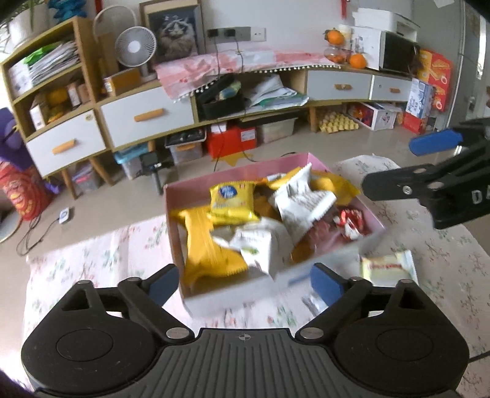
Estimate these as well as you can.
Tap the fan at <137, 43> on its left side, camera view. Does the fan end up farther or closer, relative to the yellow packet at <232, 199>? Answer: closer
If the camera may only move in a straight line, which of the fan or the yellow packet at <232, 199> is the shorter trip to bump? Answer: the yellow packet
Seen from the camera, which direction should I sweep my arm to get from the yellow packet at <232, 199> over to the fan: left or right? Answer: left
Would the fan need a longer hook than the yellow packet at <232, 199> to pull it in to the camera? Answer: yes
